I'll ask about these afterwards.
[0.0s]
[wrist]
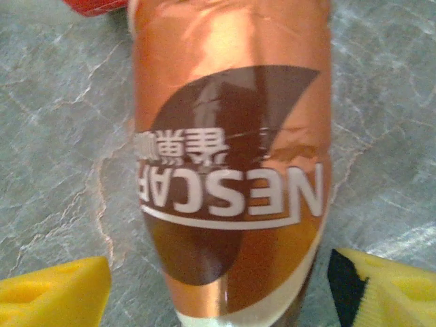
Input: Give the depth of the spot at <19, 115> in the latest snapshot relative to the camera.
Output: 12.9 cm
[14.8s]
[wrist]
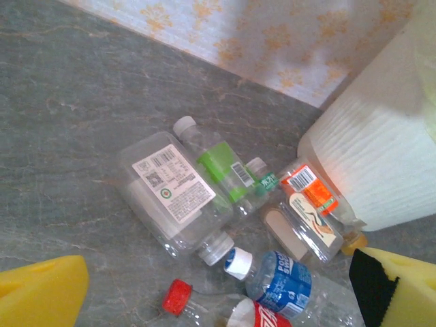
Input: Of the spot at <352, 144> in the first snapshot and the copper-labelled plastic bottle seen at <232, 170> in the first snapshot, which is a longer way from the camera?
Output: The spot at <352, 144> in the first snapshot
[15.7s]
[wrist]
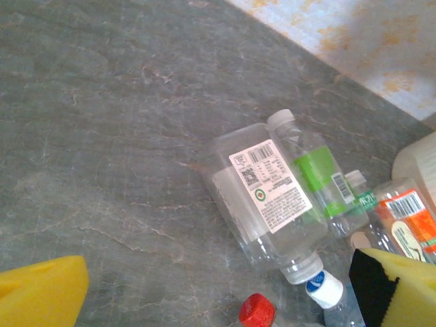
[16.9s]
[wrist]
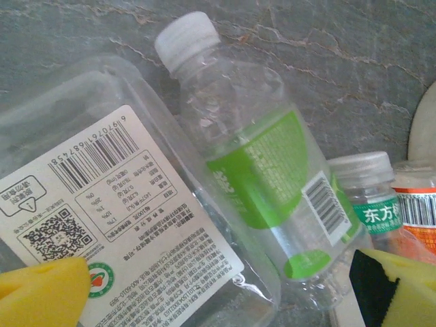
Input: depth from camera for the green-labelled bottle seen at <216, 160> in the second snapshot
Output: 33.6 cm
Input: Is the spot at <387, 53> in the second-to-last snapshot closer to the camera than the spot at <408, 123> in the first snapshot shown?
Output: No
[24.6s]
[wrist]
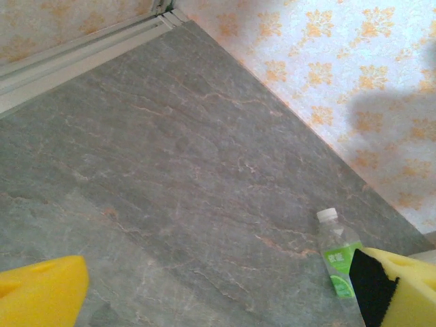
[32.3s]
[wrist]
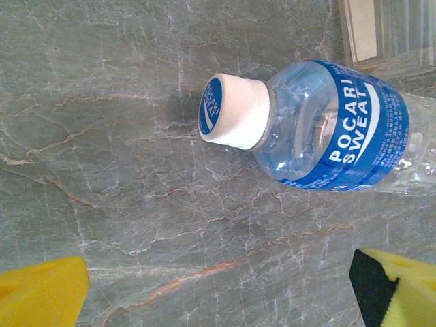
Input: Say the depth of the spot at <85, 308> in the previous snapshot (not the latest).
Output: 27.6 cm
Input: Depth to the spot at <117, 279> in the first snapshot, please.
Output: 11.7 cm
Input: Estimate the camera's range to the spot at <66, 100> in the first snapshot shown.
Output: 12.6 cm
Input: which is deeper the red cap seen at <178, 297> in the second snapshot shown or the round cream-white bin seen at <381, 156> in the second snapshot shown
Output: The round cream-white bin
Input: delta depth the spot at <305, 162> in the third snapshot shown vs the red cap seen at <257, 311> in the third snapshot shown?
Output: 6.9 cm
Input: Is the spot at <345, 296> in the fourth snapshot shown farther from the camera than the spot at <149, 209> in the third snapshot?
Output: No
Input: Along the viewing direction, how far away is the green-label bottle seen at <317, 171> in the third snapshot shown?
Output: 28.9 cm
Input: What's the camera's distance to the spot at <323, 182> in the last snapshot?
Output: 11.9 cm
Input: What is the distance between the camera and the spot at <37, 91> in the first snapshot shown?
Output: 12.9 cm
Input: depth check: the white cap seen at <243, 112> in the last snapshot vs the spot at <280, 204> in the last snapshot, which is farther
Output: The spot at <280, 204> in the last snapshot
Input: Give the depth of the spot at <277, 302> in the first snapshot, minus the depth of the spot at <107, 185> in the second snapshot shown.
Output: -26.2 cm
